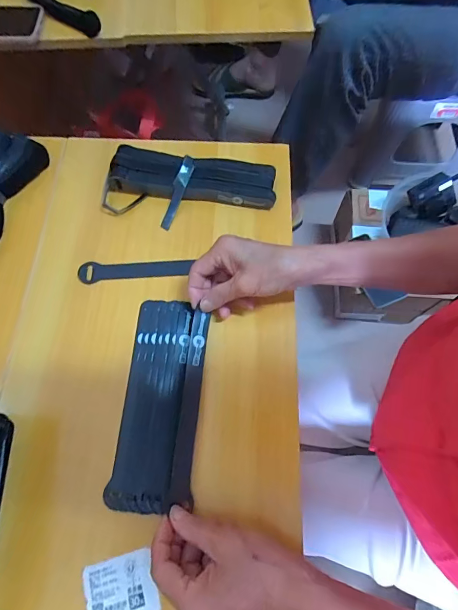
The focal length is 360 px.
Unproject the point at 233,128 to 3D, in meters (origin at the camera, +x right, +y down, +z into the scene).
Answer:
(0.015, -0.610, 1.226)

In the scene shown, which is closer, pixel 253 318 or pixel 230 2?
pixel 253 318

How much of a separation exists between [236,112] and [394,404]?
111.5 centimetres

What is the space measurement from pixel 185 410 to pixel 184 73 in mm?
1103

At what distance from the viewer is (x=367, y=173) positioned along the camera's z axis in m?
1.040

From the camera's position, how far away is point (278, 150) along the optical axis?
0.483 metres

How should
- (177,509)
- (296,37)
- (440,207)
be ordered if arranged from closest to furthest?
(177,509) → (296,37) → (440,207)

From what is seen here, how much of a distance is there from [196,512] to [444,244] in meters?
0.331

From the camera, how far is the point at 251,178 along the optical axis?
43.1 centimetres

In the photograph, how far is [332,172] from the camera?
3.361ft

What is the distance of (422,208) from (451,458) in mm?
619

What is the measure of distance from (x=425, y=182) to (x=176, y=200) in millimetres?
589

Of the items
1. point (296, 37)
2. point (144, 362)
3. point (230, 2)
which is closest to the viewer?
point (144, 362)

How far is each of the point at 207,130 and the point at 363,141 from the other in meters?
0.534

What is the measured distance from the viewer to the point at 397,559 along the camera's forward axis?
1.266 ft

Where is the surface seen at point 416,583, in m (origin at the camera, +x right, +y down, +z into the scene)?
(0.206, 0.306, 0.389)

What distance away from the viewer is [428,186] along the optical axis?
74.7cm

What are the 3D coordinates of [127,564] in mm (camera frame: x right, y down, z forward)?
(-87, 223, 306)

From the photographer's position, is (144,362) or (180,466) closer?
(180,466)

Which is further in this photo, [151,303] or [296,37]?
[296,37]

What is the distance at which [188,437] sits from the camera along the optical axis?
0.342m

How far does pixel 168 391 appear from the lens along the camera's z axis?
354 mm

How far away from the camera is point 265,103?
46.82 inches
